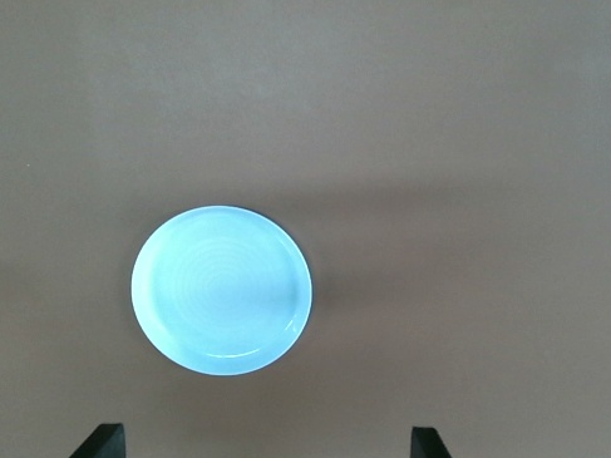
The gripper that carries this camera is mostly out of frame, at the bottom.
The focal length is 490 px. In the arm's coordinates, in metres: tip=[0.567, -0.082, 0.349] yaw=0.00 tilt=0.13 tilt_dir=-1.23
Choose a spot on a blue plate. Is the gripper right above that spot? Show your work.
Blue plate: at (222, 291)
Going straight down, the gripper lands at: (276, 240)
Offset right in the picture ~ -0.057 m
Offset up in the picture ~ -0.055 m
Picture right, in the arm's axes = (cos(yaw), sin(yaw)) = (cos(0.00), sin(0.00)) = (1.000, 0.000)
Picture up, in the arm's axes = (-sin(yaw), cos(yaw)) = (0.000, 1.000)
Move = offset right * picture right + offset up * picture up = -0.057 * (1.000, 0.000) + (-0.055) * (0.000, 1.000) = (-0.057, -0.055) m
New position = tip + move = (0.567, -0.082) + (-0.057, -0.055) = (0.510, -0.137) m
Distance to move = sqrt((-0.057)**2 + (-0.055)**2) = 0.079 m
Lined up (within 0.02 m)? 0.079 >= 0.02, so no
